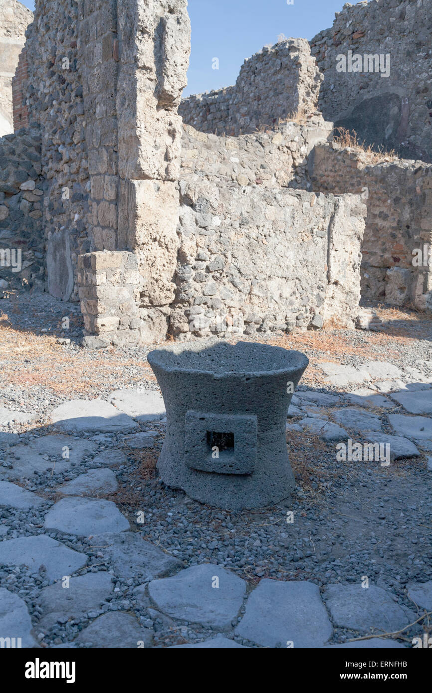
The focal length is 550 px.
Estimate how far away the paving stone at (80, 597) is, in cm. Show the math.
Edges: (42, 609), (113, 585)
Real size ≈ 28.5 cm
Size in the image = sqrt((113 - 42)^2 + (609 - 585)^2) = 75 px
Distance from the camera = focal length * real size / size in the image = 550 * 28.5 / 75 = 209.0 cm
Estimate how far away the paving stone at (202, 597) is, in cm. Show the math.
Edges: (149, 582), (241, 606)
Real size ≈ 36.7 cm
Size in the image = sqrt((241 - 149)^2 + (606 - 582)^2) = 95 px
Distance from the camera = focal length * real size / size in the image = 550 * 36.7 / 95 = 212.5 cm
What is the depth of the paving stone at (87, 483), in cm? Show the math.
Edges: (56, 491), (118, 487)
Real size ≈ 34.6 cm
Size in the image = sqrt((118 - 56)^2 + (491 - 487)^2) = 62 px
Distance from the camera = focal length * real size / size in the image = 550 * 34.6 / 62 = 306.9 cm
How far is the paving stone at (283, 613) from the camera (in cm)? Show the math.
Edges: (235, 629), (332, 629)
Real size ≈ 35.9 cm
Size in the image = 332 - 235 = 97 px
Distance from the camera = focal length * real size / size in the image = 550 * 35.9 / 97 = 203.6 cm
